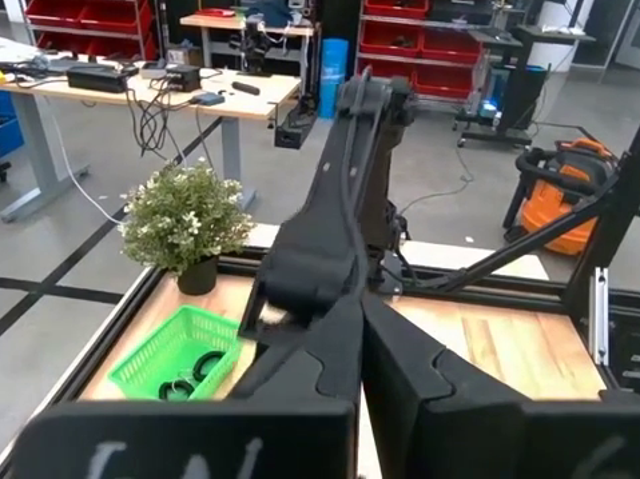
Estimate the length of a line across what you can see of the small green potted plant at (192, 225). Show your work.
True size ~ 16.6 cm
Opposite edges: (137, 188), (230, 251)
Apparent size = sqrt((230 - 137)**2 + (251 - 188)**2) = 112 px
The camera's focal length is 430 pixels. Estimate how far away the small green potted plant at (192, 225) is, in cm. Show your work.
Distance from the camera = focal length * true size / apparent size = 430 * 16.6 / 112 = 63.7 cm
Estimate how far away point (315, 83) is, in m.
4.219
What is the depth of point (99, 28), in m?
4.431
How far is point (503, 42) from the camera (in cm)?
355.2
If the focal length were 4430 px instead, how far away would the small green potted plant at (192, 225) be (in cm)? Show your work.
Distance from the camera = focal length * true size / apparent size = 4430 * 16.6 / 112 = 656.6 cm
